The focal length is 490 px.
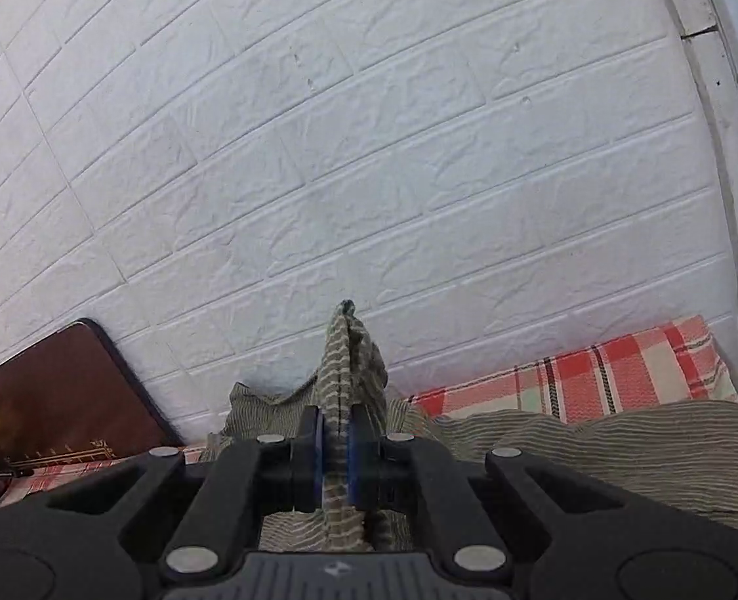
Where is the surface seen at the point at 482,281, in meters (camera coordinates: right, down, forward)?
(0.118, -0.019, 0.496)

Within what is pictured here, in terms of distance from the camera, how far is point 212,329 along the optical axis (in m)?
0.597

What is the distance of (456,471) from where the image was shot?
8.5 centimetres

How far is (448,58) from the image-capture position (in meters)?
0.397

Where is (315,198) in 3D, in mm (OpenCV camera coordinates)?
(-54, -103, 488)

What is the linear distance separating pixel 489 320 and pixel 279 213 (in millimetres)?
251

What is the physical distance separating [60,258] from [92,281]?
0.064 meters

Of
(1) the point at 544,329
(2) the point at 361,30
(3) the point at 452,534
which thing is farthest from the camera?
(1) the point at 544,329

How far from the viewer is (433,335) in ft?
1.762

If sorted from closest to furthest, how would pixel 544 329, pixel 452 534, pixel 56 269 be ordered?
pixel 452 534
pixel 544 329
pixel 56 269

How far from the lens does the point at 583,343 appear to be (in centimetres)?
50.0

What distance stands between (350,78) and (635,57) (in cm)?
26.9

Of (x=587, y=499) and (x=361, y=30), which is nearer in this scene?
(x=587, y=499)

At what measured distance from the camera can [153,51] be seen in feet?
1.419

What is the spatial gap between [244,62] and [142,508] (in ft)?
1.505

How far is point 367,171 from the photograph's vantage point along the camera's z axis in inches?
18.26

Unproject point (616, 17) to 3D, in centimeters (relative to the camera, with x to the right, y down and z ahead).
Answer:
(22.7, -25.2, 34.3)

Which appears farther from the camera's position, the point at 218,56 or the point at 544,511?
the point at 218,56

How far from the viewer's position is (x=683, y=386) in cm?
36.2

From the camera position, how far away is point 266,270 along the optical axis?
540 mm

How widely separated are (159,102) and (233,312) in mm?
266

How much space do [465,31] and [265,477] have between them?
41.5 cm

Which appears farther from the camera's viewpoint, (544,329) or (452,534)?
(544,329)
